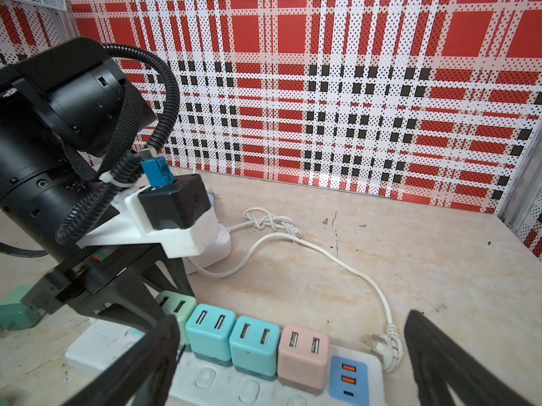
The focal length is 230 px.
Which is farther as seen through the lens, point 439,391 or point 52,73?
point 52,73

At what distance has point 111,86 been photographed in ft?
0.58

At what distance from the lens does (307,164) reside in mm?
666

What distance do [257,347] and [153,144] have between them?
0.537ft

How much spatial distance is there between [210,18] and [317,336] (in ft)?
2.22

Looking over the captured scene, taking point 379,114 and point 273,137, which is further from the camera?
point 273,137

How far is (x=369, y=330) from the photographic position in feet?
0.90

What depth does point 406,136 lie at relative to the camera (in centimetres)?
53.9

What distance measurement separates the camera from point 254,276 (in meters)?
0.35

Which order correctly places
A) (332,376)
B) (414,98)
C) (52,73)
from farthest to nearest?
(414,98) → (332,376) → (52,73)

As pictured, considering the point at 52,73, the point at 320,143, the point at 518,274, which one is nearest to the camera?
the point at 52,73

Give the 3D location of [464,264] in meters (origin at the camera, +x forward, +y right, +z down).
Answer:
(0.359, 0.325, 0.097)

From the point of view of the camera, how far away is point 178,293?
0.23m

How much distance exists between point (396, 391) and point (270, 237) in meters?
0.27

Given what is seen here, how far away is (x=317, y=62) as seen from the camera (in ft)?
1.75

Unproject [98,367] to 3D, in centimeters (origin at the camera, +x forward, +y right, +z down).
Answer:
(22.8, -15.9, 14.3)

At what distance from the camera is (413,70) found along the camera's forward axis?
0.47 meters

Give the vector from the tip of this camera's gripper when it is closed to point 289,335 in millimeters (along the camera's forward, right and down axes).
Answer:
(97, 10, 56)

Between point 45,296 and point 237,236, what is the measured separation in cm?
28.3

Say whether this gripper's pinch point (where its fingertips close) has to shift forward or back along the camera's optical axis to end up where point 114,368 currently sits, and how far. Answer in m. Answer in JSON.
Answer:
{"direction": "back", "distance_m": 0.025}

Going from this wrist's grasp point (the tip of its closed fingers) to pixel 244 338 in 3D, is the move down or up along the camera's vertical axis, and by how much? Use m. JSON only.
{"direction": "down", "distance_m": 0.057}

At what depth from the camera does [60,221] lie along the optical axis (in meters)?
0.18

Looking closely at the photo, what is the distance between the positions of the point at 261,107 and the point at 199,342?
56.1 centimetres

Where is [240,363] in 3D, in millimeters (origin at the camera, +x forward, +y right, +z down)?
(201, -26, 129)

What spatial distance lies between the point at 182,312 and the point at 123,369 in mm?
154

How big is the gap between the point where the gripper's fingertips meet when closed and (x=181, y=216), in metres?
0.09

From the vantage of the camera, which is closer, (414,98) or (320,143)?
(414,98)
